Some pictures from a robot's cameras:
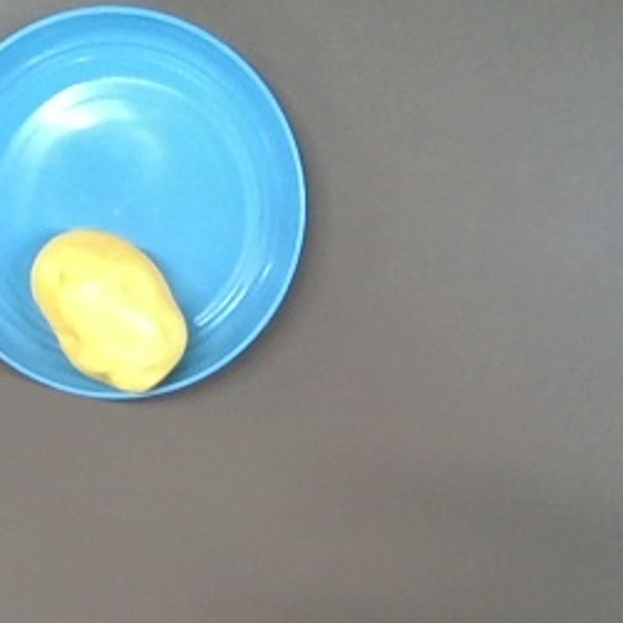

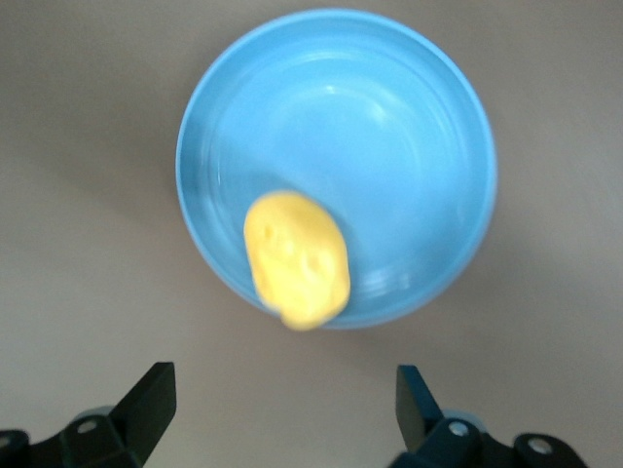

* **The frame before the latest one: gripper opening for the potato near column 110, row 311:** 6.3 cm
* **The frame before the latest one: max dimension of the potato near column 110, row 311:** 9.0 cm
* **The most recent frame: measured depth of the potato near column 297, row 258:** 22.8 cm
